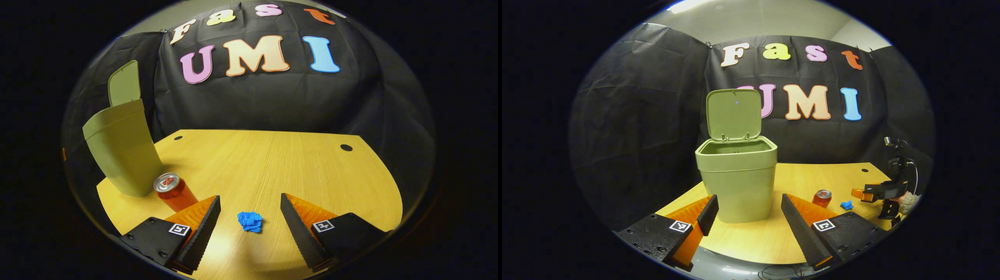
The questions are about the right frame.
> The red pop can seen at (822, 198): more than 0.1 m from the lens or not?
Yes
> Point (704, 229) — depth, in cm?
7.7 cm
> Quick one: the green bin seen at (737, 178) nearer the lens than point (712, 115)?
Yes
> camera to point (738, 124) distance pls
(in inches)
16.7 in
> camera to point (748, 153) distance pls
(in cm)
26.9 cm
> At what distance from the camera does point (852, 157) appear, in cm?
74.4 cm
